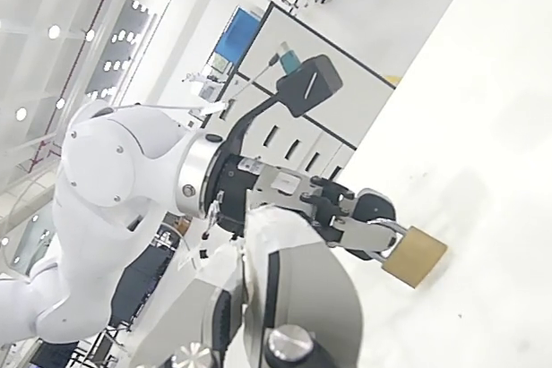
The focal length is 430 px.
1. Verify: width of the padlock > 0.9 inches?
Yes
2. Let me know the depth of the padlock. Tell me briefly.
Its depth is about 14.0 inches.
